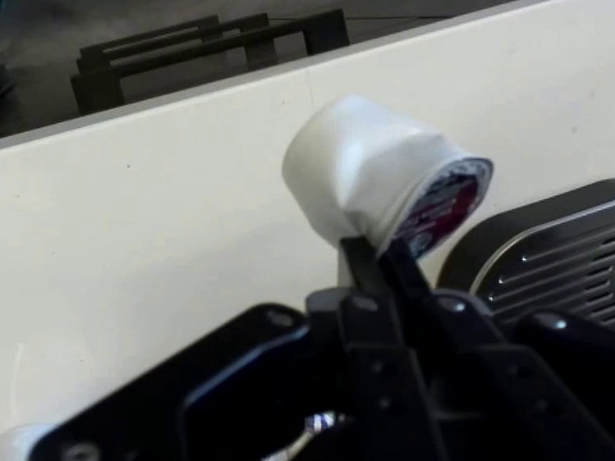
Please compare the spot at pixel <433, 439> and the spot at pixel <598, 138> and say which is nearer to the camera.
The spot at pixel <433, 439> is nearer.
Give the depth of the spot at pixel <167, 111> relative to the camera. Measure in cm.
Roughly 34.6 cm from the viewpoint.
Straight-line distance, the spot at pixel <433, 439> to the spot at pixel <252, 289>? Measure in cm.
Around 32.6 cm, point to point.
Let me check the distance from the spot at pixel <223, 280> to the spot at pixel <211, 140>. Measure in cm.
~9.4 cm
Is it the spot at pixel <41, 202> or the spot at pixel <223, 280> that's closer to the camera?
The spot at pixel <41, 202> sits closer.
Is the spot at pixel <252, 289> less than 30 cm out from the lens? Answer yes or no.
no
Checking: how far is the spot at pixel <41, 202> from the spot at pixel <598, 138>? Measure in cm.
They're about 39.0 cm apart.
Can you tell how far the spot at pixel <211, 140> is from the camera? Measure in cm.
I'd estimate 36.0 cm.
